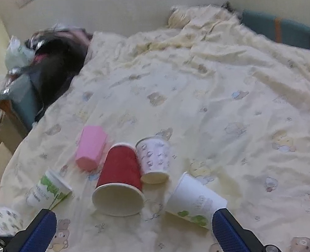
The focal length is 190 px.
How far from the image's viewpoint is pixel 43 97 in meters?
0.680

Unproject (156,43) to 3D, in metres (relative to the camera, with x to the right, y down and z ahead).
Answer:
(0.021, -0.516, 1.115)

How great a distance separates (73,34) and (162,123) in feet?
3.648

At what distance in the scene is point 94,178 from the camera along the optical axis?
0.376 m

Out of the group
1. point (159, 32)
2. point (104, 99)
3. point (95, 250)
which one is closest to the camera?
point (95, 250)

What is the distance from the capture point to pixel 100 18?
1396mm

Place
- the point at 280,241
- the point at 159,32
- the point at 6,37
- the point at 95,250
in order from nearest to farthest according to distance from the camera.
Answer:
the point at 280,241, the point at 95,250, the point at 159,32, the point at 6,37

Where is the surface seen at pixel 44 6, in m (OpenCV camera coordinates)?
(-0.902, -1.115, 1.219)

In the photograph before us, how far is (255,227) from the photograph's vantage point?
0.232 metres

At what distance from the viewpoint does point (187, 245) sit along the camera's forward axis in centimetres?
23.9

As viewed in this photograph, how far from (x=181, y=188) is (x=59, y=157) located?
0.341 metres

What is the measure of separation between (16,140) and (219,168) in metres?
0.982

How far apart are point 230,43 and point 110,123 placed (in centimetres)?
82.8

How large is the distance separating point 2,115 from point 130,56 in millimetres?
775

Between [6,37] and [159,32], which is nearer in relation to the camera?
[159,32]

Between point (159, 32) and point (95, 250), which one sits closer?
point (95, 250)

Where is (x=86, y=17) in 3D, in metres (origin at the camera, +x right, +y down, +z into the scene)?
(-0.540, -0.957, 1.369)

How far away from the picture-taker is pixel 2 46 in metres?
2.377

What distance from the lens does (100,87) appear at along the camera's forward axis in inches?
27.94

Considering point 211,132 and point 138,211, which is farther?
point 211,132

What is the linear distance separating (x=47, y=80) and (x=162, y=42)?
699mm

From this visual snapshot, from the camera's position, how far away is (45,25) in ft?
4.306

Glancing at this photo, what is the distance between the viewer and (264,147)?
348mm
